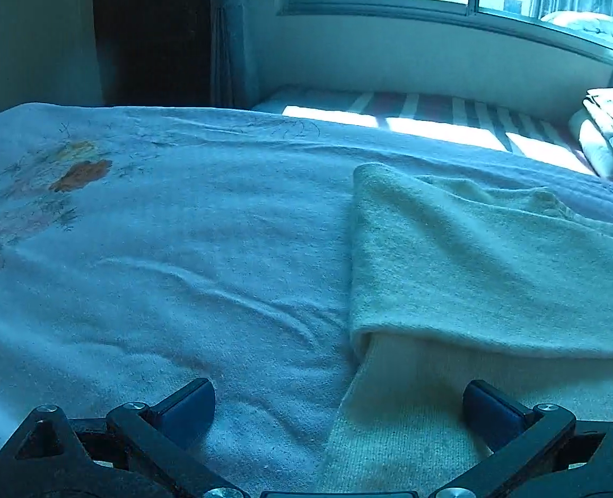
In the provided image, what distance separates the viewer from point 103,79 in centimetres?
190.2

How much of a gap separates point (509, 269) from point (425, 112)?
4.543 feet

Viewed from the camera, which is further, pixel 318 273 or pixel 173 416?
pixel 318 273

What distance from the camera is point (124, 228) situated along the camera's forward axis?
0.815ft

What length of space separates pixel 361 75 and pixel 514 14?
763 millimetres

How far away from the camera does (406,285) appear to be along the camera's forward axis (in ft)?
0.620

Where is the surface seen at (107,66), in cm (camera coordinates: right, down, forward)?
(-112.3, -104.7, 184.2)

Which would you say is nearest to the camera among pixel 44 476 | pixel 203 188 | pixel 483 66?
pixel 44 476

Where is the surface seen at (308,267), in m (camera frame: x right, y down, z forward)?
(0.001, 0.010, 0.209)

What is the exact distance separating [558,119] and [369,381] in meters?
1.815

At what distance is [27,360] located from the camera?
15.6 cm

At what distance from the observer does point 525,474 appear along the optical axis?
0.062 metres

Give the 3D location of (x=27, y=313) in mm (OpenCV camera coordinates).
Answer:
(-162, 32, 184)

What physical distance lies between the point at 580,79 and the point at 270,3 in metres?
1.405

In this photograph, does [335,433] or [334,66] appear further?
[334,66]

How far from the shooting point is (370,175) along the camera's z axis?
262 mm

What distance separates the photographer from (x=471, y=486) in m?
0.059

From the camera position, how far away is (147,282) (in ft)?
0.664

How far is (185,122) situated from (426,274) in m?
0.335

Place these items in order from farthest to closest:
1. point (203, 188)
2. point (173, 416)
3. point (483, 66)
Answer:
point (483, 66)
point (203, 188)
point (173, 416)

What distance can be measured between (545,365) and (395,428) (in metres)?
0.078

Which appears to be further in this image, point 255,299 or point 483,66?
point 483,66

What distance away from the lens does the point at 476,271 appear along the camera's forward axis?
19.9cm
